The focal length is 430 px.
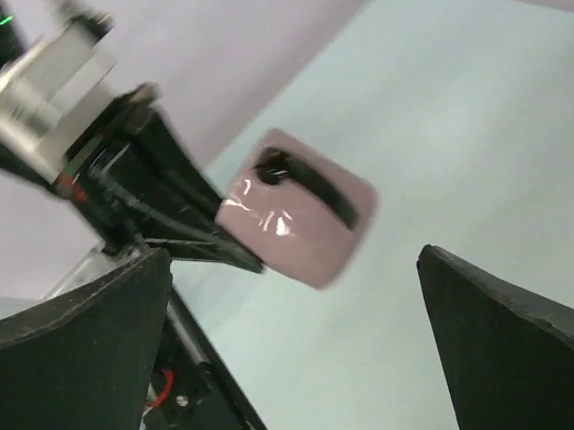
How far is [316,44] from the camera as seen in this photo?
87.2 cm

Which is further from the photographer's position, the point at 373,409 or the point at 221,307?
the point at 221,307

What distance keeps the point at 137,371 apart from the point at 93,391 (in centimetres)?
2.5

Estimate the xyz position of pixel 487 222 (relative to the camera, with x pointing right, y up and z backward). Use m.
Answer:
(0.243, -0.009, -0.511)

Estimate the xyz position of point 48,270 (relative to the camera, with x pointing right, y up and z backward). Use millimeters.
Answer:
(-448, -104, -815)

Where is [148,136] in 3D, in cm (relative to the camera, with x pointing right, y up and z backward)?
(-7.6, 4.3, -23.6)

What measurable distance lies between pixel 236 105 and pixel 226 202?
2.056 feet

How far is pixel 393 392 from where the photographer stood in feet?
1.553

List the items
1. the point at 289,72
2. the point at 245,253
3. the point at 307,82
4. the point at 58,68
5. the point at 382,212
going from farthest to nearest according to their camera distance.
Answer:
1. the point at 289,72
2. the point at 307,82
3. the point at 382,212
4. the point at 245,253
5. the point at 58,68

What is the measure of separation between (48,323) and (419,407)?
0.453 metres

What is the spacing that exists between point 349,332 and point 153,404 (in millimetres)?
299

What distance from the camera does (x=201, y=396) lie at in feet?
1.893

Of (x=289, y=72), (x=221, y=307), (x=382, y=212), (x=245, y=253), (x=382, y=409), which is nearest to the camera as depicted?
(x=245, y=253)

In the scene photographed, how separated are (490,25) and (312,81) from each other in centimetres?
30.3

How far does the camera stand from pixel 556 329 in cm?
7.5

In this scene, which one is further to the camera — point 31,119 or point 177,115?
point 177,115

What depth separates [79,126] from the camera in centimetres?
22.6

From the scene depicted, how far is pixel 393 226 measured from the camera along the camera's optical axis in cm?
56.6

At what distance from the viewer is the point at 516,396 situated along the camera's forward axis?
0.275ft

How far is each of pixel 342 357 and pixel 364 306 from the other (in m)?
0.066

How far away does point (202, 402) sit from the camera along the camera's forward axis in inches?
22.57

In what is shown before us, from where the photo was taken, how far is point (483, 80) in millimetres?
606
